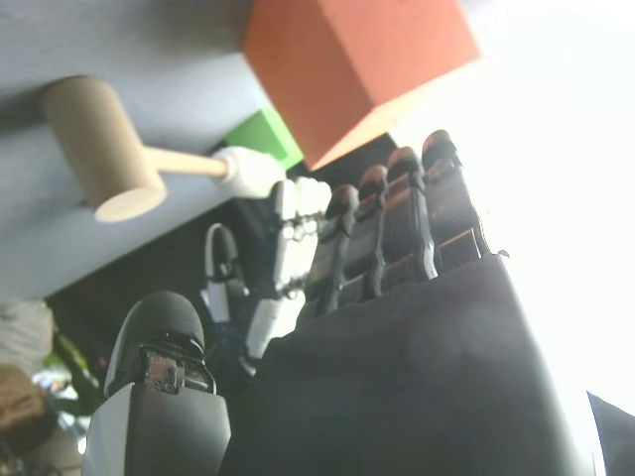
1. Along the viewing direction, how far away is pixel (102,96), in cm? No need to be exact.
Somewhere near 18 cm.
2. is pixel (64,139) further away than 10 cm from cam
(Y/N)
Y.
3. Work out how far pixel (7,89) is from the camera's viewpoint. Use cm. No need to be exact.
It's roughly 15 cm from the lens.
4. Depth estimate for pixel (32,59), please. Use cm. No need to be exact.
The depth is 15 cm.
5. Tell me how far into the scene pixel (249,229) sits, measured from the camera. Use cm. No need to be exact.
81 cm.
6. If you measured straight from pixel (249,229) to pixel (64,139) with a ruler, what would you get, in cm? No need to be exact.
Close to 64 cm.
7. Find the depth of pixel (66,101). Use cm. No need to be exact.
Somewhere near 17 cm.
